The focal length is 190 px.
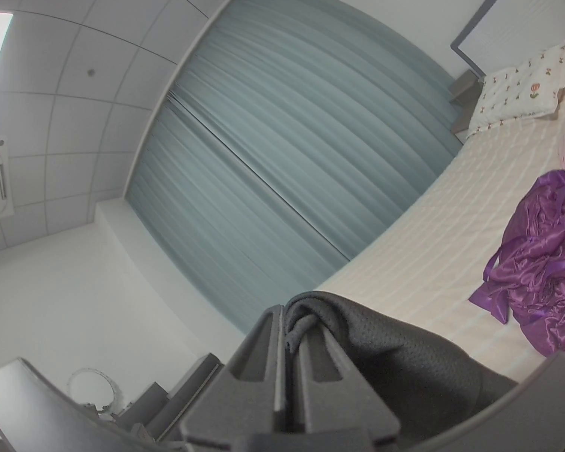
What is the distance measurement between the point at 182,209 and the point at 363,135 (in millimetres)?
1951

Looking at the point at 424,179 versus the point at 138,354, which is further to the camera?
the point at 138,354

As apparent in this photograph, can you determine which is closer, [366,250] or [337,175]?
[366,250]

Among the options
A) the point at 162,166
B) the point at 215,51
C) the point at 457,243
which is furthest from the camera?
the point at 162,166

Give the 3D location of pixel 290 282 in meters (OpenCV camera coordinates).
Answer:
(0.079, 0.552, 1.858)

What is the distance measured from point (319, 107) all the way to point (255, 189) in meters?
0.88

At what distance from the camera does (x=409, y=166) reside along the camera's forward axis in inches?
49.67

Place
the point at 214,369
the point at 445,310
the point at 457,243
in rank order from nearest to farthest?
the point at 445,310 < the point at 457,243 < the point at 214,369

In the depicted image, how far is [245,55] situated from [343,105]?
41.28 inches

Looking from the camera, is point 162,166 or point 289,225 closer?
point 289,225

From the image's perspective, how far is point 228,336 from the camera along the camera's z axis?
84.34 inches

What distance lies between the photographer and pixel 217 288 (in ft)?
7.17

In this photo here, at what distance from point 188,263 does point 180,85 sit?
205.7cm

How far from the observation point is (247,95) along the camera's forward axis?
1.48 meters

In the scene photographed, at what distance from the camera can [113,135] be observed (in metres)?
1.60

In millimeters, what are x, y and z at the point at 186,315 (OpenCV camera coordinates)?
(-1090, 1038, 1998)

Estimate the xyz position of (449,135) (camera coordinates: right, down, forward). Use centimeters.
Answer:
(130.8, -67.0, 110.8)

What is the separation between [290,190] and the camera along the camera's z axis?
1.59 m

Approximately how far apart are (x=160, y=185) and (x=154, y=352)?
6.223 feet

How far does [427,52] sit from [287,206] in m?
1.73

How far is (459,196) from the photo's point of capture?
0.65 meters

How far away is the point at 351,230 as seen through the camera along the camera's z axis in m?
1.53

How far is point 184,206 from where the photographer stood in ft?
6.61
